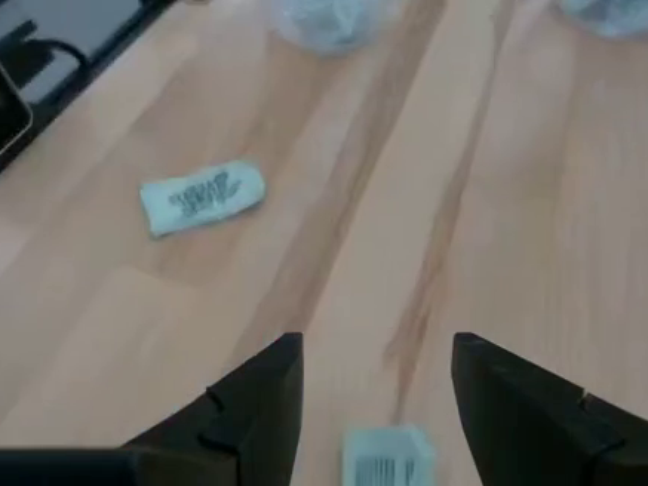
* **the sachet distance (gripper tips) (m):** 0.079
